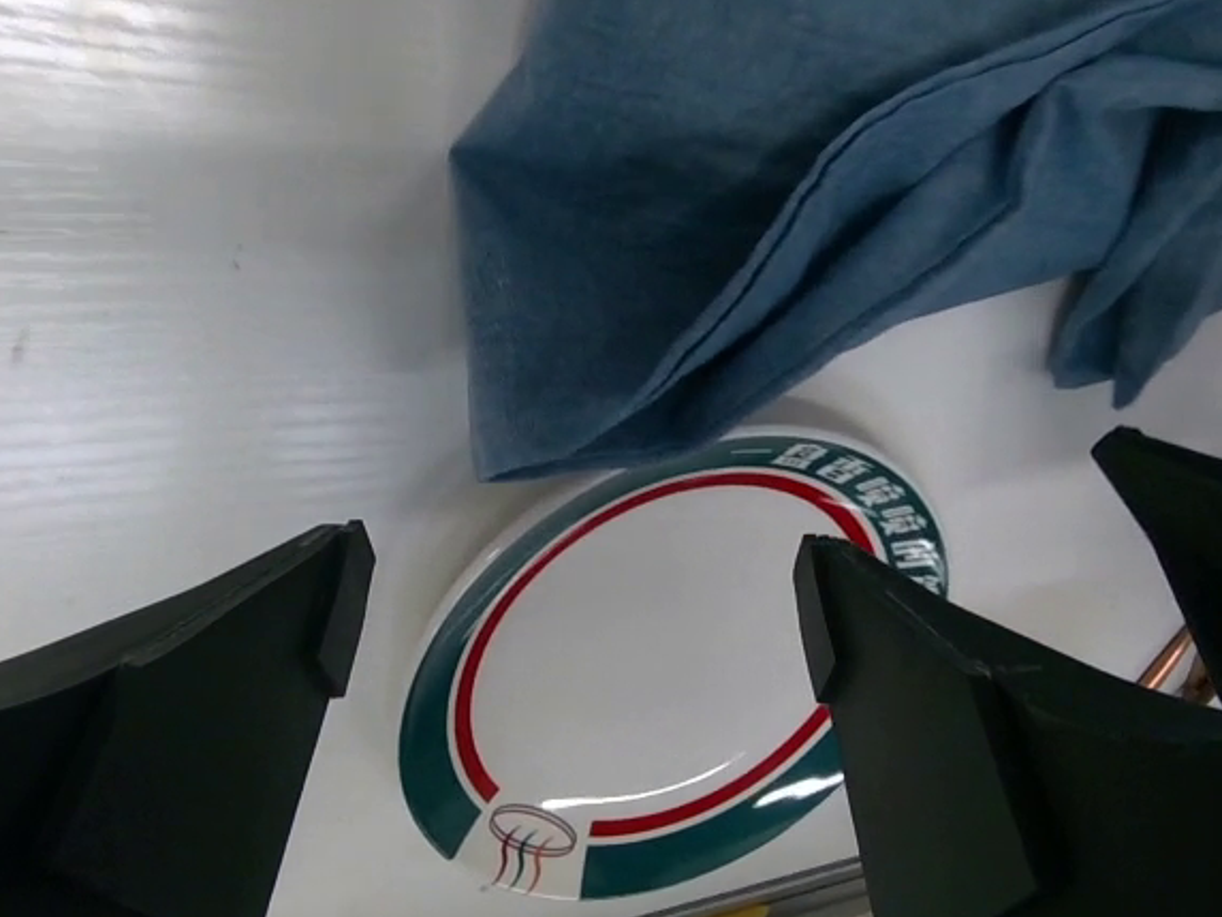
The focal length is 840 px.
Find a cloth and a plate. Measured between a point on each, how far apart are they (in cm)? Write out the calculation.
Cloth: pixel (761, 150), depth ≈ 21.5 cm
Plate: pixel (618, 732), depth ≈ 30.9 cm
Gap in the image plane ≈ 18.4 cm
Depth gap = 30.9 - 21.5 = 9.4 cm
Straight-line distance = √(gap in the image plane² + depth gap²) = √(18.4² + 9.4²) = 20.7 cm
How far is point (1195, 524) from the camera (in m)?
0.210
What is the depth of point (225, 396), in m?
0.206
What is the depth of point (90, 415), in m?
0.198
